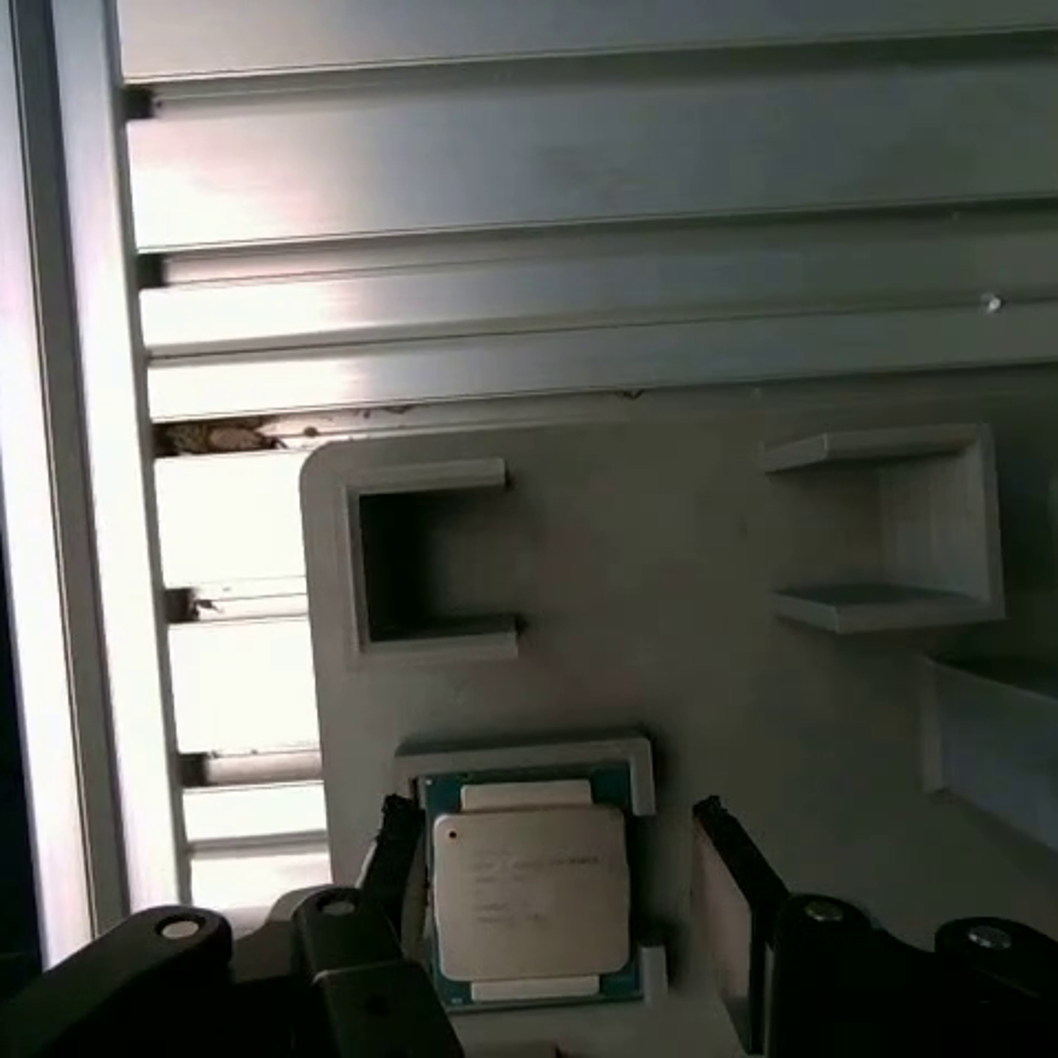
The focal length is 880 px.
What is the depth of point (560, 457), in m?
0.204
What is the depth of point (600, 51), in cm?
20.6
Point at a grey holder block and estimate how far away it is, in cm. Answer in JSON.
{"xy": [931, 512], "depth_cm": 18.2}
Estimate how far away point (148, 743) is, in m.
0.210
